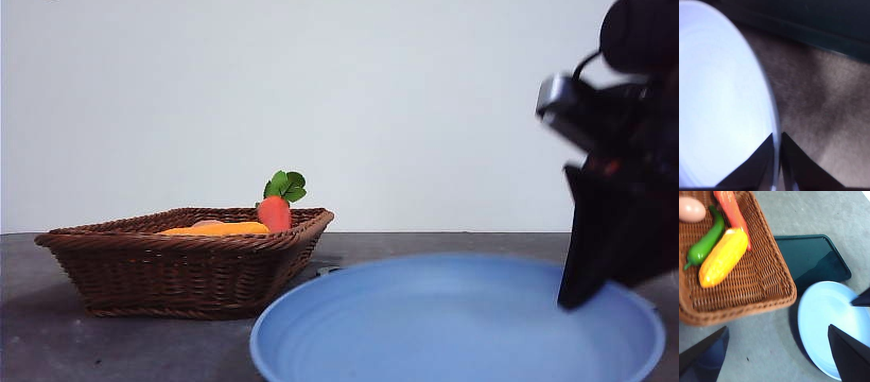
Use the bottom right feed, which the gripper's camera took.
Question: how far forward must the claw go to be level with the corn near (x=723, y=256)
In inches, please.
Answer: about 7.7 in

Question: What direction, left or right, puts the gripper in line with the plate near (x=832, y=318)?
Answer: right

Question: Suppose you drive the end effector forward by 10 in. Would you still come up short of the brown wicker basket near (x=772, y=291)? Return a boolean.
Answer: false

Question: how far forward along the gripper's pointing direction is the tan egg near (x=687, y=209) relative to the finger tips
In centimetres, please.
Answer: about 25.7 cm

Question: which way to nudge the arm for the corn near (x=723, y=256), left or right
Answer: left

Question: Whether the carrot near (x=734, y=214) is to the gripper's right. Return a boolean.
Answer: false

